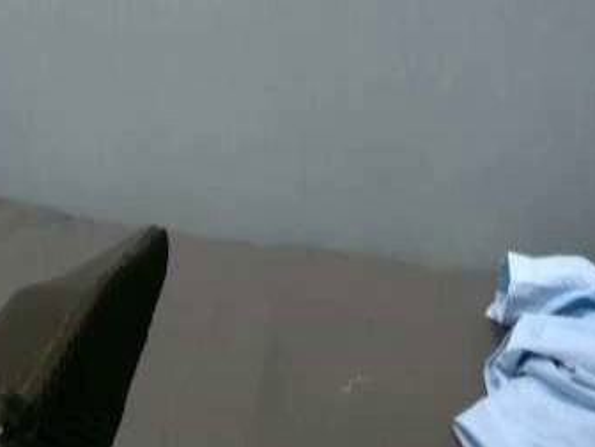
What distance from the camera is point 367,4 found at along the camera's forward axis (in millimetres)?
715

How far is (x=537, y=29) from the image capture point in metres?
0.699

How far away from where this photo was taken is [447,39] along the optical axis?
2.343 feet

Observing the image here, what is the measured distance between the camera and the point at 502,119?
2.405 ft

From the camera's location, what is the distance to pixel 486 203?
76.9 centimetres

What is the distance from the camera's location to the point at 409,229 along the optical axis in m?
0.793

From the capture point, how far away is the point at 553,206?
2.494 ft

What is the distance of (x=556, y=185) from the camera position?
29.54 inches

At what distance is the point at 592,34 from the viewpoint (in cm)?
69.3
